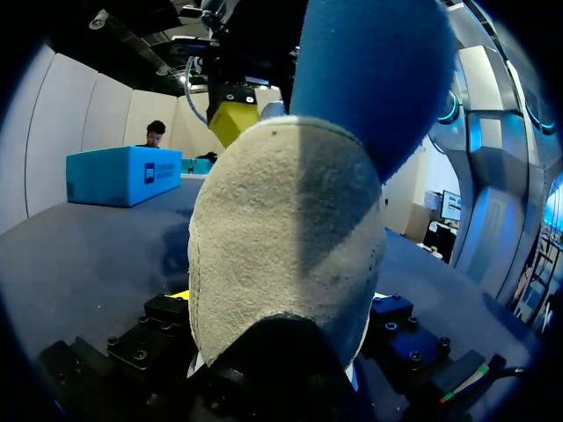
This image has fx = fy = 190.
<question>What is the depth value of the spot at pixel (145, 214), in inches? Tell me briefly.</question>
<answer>Along the camera's viewing axis, the spot at pixel (145, 214) is 11.9 inches out.</answer>
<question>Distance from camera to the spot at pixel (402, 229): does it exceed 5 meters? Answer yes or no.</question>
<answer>no</answer>
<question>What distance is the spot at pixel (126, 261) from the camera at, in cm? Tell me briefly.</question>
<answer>The spot at pixel (126, 261) has a depth from the camera of 15.3 centimeters.</answer>
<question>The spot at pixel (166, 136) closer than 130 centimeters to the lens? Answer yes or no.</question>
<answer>no</answer>
